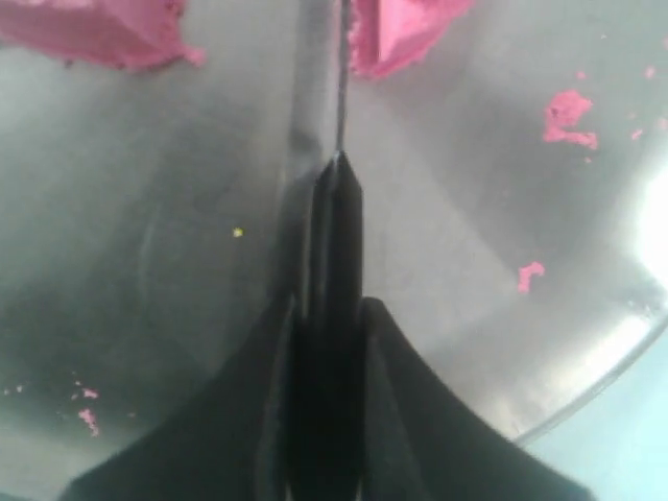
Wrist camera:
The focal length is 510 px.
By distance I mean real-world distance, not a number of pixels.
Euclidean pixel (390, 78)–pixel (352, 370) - 7 cm
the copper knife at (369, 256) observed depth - no copper knife visible
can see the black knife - yes
